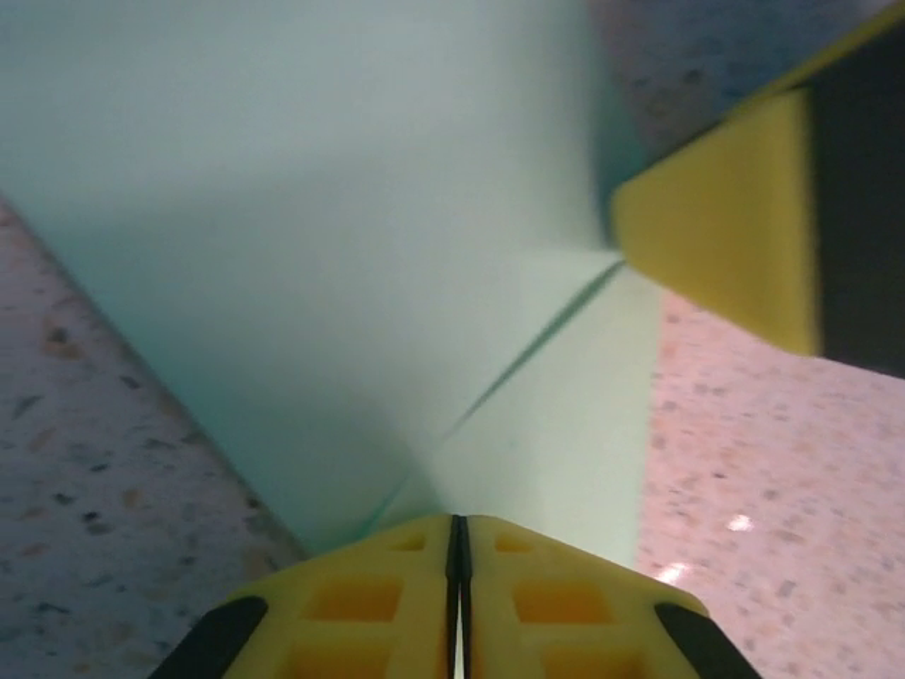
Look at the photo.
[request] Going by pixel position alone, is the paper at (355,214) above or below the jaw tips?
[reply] above
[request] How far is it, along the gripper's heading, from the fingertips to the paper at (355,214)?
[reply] 1.9 centimeters
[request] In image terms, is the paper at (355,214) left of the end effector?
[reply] yes
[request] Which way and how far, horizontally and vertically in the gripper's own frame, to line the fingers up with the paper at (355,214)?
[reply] 1.7 centimeters to the left, 5.1 centimeters up
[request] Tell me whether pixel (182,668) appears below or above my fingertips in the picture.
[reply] below
